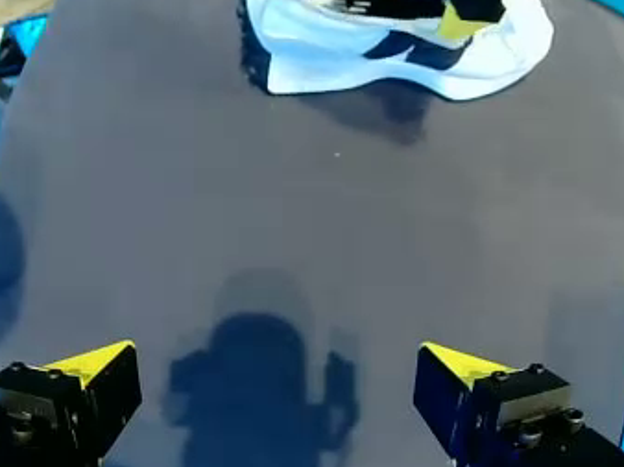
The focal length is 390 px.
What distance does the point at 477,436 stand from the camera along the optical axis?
0.260 feet

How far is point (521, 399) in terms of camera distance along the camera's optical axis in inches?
2.83

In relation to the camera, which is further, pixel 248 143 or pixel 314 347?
pixel 248 143

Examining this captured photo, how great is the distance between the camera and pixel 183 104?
286 millimetres

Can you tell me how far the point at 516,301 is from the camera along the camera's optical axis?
284mm

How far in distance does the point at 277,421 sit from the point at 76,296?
0.574 feet

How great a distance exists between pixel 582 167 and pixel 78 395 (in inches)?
16.40

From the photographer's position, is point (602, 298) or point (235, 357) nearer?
point (235, 357)

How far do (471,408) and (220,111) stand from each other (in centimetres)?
27.1

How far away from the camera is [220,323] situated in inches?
10.26

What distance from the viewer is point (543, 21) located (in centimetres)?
26.7

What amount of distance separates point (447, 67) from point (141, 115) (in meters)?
0.250

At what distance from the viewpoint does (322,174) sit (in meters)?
0.287

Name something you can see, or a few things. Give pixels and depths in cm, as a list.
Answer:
- shoe (401,52): 26.4 cm

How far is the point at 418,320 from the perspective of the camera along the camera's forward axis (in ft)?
0.901

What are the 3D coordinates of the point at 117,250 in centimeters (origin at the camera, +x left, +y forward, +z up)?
(14.3, 26.2, -1.4)

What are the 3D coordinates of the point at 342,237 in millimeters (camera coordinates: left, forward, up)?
(-22, 280, -3)
